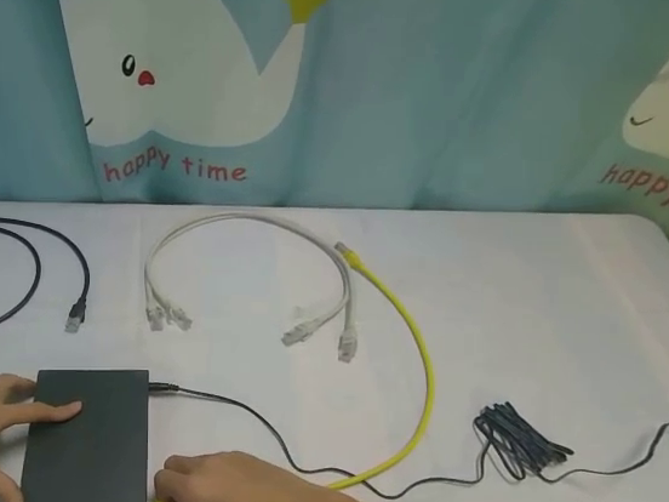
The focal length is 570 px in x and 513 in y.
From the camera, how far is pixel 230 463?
37.9 cm

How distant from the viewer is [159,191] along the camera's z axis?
668 millimetres

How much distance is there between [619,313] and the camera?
67.2cm

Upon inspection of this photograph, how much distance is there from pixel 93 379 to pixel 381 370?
0.874 ft

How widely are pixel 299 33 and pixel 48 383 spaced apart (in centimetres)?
39.7

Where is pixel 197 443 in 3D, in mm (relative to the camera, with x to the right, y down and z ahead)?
(-113, 183, 465)

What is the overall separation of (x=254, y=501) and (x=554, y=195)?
0.589 meters

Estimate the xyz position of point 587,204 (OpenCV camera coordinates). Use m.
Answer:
(0.290, -0.055, 0.815)

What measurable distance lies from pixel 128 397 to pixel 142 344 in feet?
0.256

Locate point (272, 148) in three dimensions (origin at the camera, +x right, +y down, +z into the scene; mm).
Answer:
(-68, -119, 632)

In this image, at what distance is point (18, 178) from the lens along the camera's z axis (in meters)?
0.592

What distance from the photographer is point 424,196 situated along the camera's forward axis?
749 mm

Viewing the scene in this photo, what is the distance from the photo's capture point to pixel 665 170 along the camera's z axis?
772mm

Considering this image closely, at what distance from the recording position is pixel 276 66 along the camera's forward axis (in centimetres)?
55.2

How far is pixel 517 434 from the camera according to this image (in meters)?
0.538

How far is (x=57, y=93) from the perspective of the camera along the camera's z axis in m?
0.510
